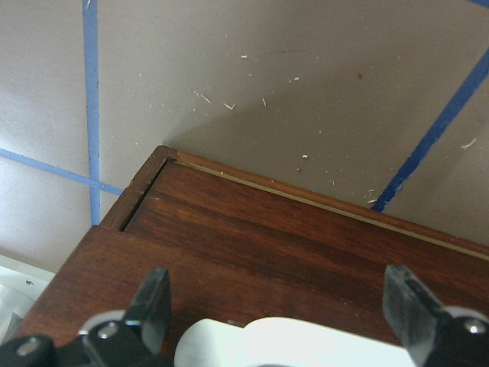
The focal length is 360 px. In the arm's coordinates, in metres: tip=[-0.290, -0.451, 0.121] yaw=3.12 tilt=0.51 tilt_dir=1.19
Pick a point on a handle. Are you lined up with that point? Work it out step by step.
Handle: pixel (290, 345)
Where the gripper would land: (302, 130)
Offset right in the picture ≈ 0.010 m (measured parallel to the ground, though from here the point appears left of the landing spot)
Offset up in the picture ≈ -0.044 m
Picture right, in the arm's axes = (cos(yaw), sin(yaw)) = (cos(3.12), sin(3.12)) = (-1.000, 0.022)
Picture up, in the arm's axes = (-sin(yaw), cos(yaw)) = (-0.022, -1.000)
Move = offset right * picture right + offset up * picture up = 0.010 * (-1.000, 0.022) + (-0.044) * (-0.022, -1.000) = (-0.009, 0.044) m
Goal = tip + move = (-0.290, -0.451) + (-0.009, 0.044) = (-0.299, -0.407) m
Distance to move = sqrt((-0.009)^2 + 0.044^2) = 0.045 m
Lined up (within 0.02 m)? 0.045 >= 0.02, so no
